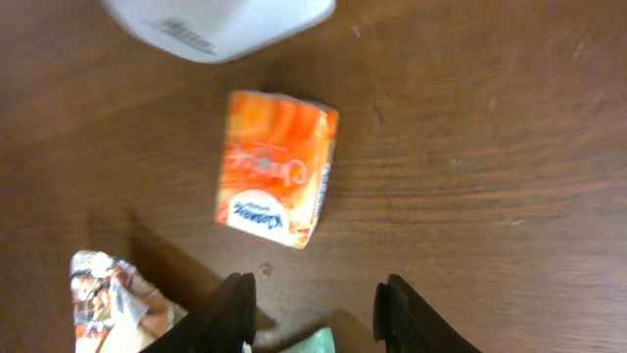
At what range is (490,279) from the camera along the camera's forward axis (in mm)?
155

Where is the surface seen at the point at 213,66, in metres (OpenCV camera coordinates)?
(-0.060, -0.068, 0.196)

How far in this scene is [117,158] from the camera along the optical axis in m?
0.246

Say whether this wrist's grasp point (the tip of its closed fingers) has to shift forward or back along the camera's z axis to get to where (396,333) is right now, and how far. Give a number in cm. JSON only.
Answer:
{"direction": "back", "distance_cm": 2.4}

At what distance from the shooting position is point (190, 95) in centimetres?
20.7

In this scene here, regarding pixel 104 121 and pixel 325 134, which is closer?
pixel 325 134

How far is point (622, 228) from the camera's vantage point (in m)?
0.131

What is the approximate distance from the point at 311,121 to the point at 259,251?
10.0 cm

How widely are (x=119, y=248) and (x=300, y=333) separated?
170 millimetres

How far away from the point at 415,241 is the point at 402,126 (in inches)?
2.38

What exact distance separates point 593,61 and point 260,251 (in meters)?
0.192

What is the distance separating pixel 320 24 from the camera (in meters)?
0.165

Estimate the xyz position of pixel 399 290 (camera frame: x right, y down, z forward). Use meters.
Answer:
(0.022, 0.028, 0.078)

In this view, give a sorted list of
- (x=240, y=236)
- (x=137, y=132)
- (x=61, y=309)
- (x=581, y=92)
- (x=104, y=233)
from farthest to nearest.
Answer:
(x=61, y=309), (x=104, y=233), (x=137, y=132), (x=240, y=236), (x=581, y=92)

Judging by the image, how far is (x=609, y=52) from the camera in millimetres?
123

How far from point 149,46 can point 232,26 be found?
9.6 centimetres

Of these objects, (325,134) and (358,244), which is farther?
(358,244)

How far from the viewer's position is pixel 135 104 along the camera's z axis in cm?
22.8

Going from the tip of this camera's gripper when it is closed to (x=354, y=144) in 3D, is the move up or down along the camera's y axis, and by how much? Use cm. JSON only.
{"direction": "up", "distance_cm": 5.1}

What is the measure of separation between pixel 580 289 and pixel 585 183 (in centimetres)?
4.8

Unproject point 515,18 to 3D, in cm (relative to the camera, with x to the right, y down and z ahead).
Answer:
(8.6, -6.6, 13.2)

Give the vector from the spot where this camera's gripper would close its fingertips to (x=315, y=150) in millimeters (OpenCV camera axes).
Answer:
(3, -47, 59)

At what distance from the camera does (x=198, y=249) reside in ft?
0.750

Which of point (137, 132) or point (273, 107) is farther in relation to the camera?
point (137, 132)

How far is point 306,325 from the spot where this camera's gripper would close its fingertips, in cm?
12.4

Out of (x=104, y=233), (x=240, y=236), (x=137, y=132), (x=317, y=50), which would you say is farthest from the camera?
(x=104, y=233)

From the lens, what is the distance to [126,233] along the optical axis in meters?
0.258
